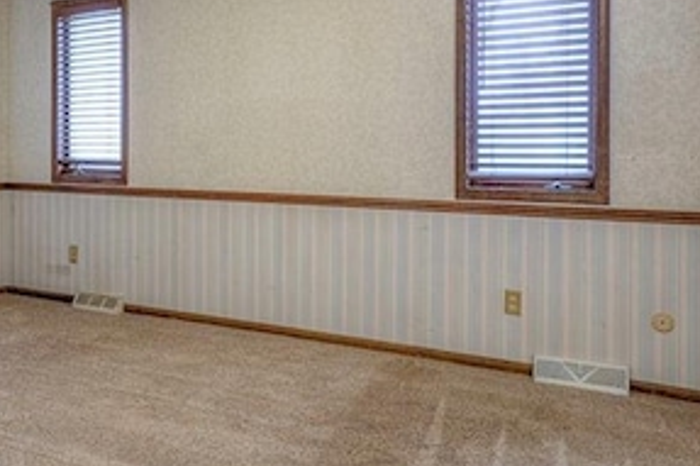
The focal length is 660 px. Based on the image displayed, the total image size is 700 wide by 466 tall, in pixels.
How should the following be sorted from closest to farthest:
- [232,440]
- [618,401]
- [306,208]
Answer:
[232,440]
[618,401]
[306,208]

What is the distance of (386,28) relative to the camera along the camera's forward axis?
12.1 ft

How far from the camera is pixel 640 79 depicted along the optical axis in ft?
10.9

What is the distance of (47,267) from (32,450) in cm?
261

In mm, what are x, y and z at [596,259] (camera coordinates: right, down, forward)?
(1169, 96, 3510)

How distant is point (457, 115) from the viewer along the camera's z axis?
360 centimetres

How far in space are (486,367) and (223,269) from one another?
1678 millimetres

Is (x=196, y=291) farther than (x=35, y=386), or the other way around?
(x=196, y=291)

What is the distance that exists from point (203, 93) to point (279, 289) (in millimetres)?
1354

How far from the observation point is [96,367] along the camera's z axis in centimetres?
345

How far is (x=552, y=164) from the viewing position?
11.6 ft

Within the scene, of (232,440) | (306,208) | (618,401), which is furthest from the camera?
(306,208)

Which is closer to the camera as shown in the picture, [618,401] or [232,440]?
[232,440]

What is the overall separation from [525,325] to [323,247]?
117 cm

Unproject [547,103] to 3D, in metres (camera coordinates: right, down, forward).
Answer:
(0.98, -0.68, 3.48)

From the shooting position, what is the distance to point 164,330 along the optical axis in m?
4.16

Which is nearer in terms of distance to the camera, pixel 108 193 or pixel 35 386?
pixel 35 386

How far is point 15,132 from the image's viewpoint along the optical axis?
4866 millimetres

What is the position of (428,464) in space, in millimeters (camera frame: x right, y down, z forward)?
(255, 820, 2647)

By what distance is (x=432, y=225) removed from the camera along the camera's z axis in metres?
3.75

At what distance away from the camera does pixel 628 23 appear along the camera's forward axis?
3.28 metres

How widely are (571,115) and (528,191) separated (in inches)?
17.2

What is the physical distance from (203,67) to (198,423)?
7.56 ft
